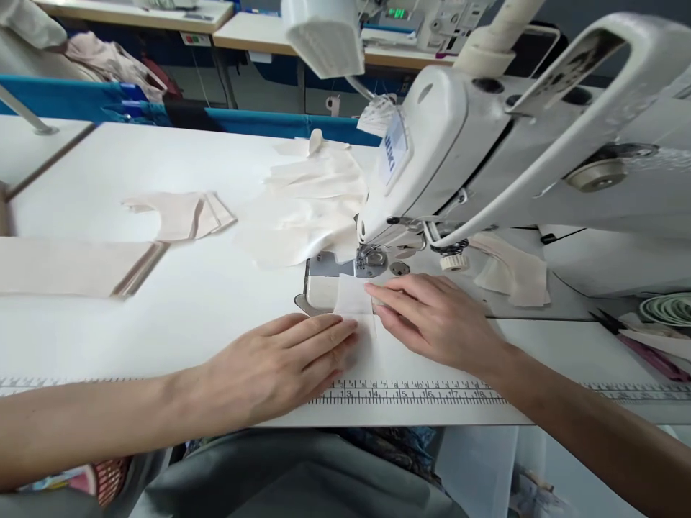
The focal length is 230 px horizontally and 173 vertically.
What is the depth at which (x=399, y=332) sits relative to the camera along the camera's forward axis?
0.719 ft

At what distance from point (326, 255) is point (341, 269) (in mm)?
29

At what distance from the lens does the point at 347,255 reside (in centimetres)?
29.1

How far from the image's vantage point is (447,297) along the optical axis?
210 mm

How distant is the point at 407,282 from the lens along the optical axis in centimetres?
22.0

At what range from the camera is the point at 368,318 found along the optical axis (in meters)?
0.249

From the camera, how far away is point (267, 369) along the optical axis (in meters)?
0.151

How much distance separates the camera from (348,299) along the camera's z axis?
0.259 meters

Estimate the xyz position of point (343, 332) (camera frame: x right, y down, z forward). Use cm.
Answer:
(-0.2, 8.3, 19.3)

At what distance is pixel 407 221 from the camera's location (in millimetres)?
147

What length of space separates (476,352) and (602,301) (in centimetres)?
24.4

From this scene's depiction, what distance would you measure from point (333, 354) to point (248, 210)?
0.259 m

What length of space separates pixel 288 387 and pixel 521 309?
28.9 cm

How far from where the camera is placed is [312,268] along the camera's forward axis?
275 mm

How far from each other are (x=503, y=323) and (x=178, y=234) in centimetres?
40.4

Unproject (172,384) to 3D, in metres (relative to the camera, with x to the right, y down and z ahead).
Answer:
(-0.119, 0.114, 0.147)

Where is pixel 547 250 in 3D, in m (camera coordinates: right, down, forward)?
(0.287, -0.016, 0.351)
